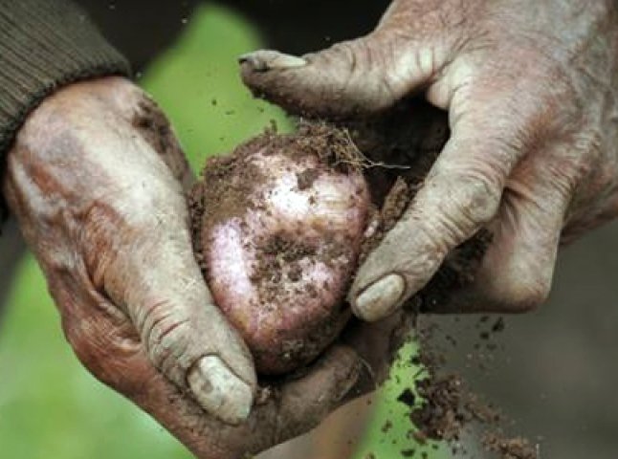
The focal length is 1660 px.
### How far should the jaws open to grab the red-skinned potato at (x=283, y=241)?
I'd put it at 4.9 cm.

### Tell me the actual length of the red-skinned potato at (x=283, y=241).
About 7.0 cm.

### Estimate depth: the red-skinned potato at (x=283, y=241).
48.8 cm or so.

